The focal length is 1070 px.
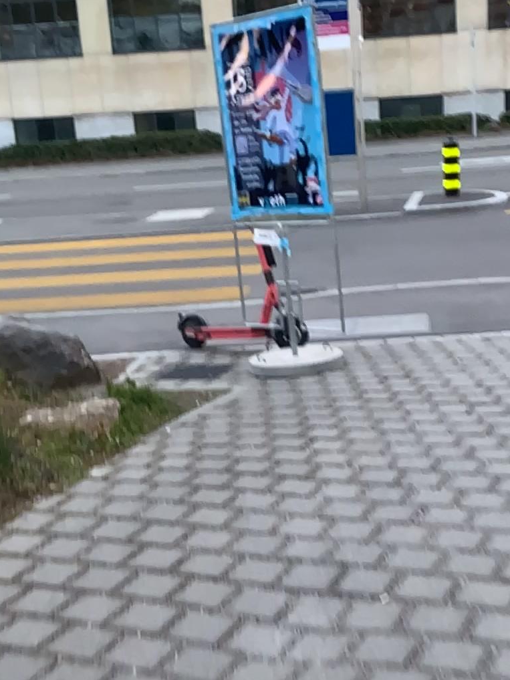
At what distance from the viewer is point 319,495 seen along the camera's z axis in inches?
172

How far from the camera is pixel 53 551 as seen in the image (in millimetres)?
3980

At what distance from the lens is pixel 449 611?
3234 mm

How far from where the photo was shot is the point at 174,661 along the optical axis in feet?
10.2

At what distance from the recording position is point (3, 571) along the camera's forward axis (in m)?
3.84

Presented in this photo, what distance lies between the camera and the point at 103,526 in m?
4.21

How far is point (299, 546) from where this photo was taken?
387 centimetres

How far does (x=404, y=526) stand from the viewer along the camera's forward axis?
3960mm
